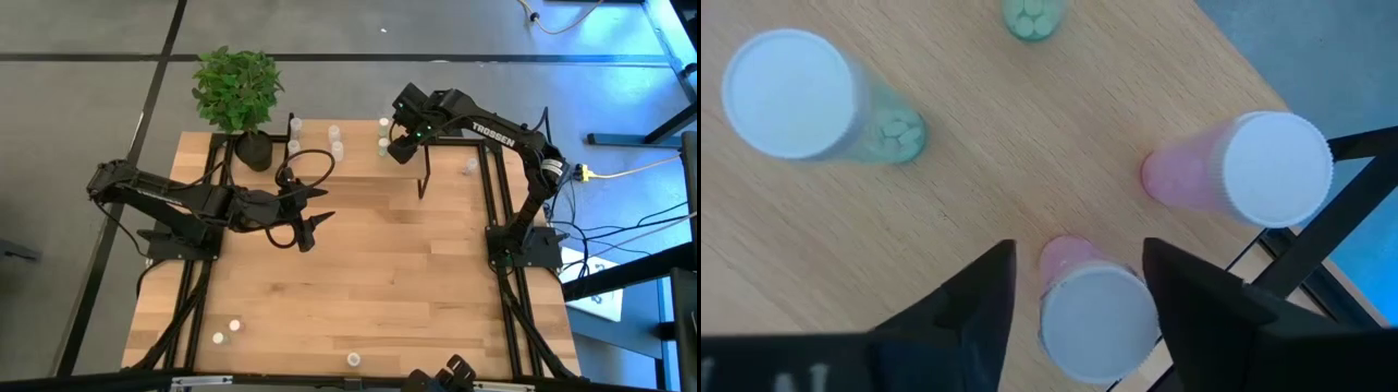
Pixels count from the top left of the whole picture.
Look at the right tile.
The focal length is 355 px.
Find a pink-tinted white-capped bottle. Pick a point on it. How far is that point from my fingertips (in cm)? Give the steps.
Where the fingertips would meet: at (1084, 252), depth ≈ 10.9 cm
Pink-tinted white-capped bottle: at (1095, 310), depth ≈ 7.2 cm
Ahead = object depth − fingertip depth = 7.2 − 10.9 = -3.7 cm
Right of the fingertips ≈ -0.1 cm
Down from the fingertips ≈ 0.5 cm
Distance = √(ahead² + right² + down²) = √((-3.7)² + (-0.1)² + 0.5²) = 3.7 cm
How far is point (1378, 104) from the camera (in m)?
0.774
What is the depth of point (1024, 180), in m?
0.135
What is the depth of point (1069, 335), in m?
0.072
